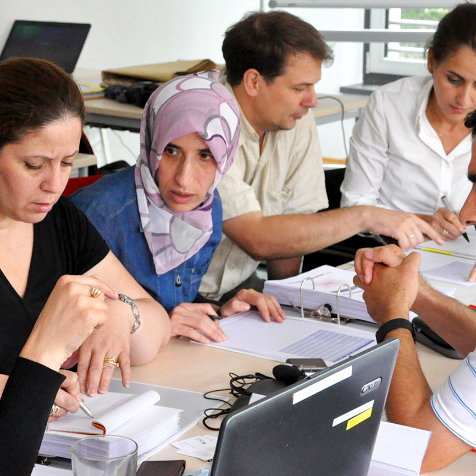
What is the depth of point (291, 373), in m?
1.45
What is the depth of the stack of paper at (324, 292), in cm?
197.7
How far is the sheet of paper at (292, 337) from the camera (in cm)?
177.2
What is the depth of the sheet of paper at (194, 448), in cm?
127.5
